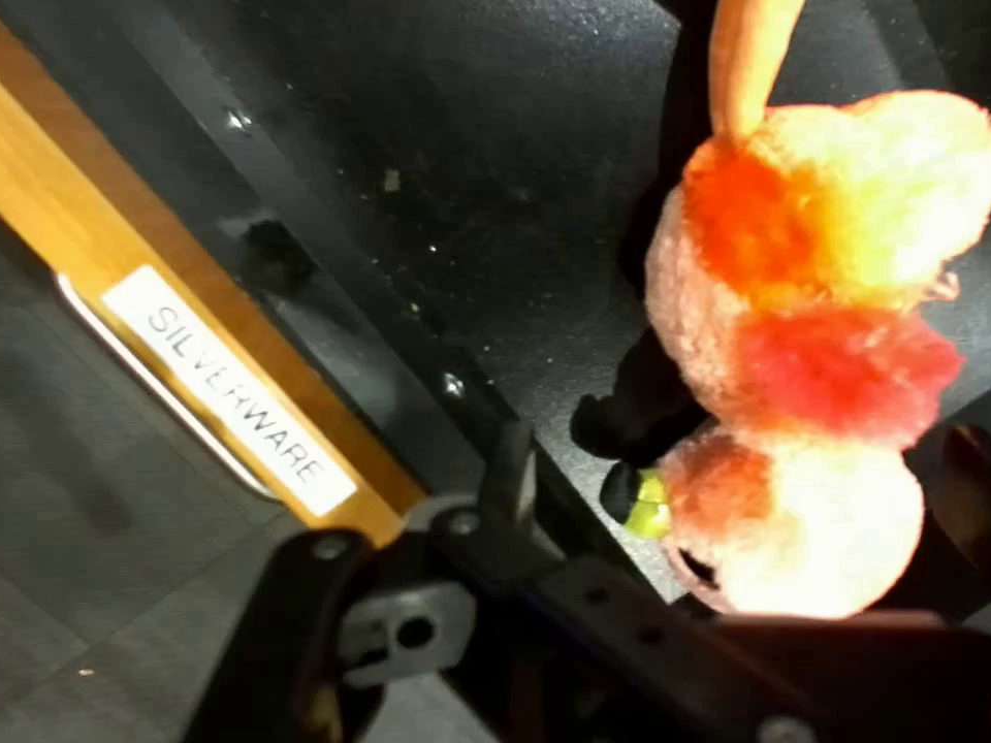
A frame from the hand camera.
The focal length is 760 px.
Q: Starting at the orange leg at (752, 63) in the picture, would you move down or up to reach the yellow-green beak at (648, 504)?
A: Down
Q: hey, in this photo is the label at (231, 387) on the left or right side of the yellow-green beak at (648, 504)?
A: Left
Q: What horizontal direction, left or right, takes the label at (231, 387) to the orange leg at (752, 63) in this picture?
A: Right
